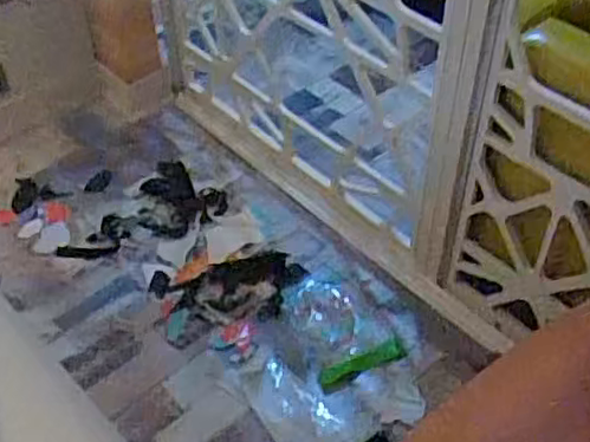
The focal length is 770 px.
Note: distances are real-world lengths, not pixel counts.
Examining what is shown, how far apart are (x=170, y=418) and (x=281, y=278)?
0.420 meters

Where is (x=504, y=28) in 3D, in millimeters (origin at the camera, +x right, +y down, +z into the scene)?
(348, -320, 1288)

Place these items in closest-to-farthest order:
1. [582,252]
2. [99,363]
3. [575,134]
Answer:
[575,134] → [582,252] → [99,363]

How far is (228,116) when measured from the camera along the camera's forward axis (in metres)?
2.081

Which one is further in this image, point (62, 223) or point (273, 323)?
point (62, 223)

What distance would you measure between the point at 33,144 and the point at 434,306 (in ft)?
3.689

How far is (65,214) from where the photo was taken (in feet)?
6.135

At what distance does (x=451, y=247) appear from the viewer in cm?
162.5

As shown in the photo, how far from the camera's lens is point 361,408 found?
149.7 cm

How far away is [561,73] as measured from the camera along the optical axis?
1210mm

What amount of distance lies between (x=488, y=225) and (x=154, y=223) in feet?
2.605

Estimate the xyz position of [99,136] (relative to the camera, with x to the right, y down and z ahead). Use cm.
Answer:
(-53.0, -23.0, 209.1)

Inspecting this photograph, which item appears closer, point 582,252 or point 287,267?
point 582,252

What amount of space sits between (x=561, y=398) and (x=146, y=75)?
186.4 centimetres

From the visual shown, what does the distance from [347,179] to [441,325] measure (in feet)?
1.400

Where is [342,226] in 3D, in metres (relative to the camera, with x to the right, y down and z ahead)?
(0.112, 0.013, 1.835)

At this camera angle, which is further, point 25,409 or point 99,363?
point 99,363

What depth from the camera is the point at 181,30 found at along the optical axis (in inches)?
83.16

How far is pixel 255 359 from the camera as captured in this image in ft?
5.173

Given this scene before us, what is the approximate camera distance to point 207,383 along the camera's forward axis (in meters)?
1.536

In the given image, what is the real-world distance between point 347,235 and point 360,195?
0.100m

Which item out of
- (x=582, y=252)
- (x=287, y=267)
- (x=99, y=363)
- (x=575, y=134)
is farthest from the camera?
(x=287, y=267)

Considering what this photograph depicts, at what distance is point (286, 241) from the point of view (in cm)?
180.4
